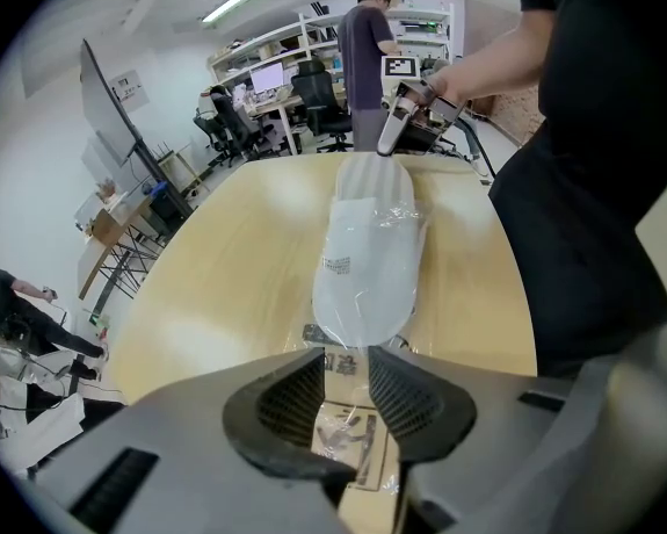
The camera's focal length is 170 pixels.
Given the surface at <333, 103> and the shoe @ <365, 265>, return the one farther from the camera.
The surface at <333, 103>.
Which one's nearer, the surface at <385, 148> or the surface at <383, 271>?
The surface at <383, 271>.
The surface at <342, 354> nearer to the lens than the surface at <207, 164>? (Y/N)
Y.
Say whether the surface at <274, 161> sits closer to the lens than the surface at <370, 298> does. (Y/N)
N.
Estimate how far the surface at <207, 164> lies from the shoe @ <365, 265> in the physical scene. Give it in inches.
About 156 inches.
